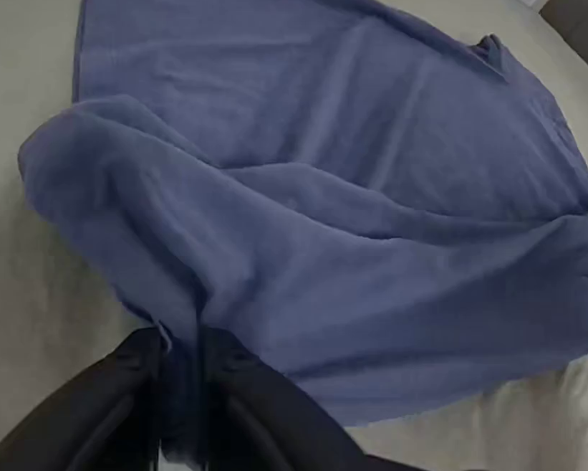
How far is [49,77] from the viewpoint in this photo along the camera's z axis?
0.573 ft

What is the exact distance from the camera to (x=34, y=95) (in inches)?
6.56

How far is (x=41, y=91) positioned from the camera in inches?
6.69

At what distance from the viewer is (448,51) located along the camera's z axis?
1.292 feet

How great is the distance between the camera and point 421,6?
483 mm

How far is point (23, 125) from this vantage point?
0.521 ft

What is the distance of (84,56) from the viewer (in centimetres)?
19.0

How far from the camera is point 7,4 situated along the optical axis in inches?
6.93

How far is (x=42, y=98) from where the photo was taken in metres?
0.169
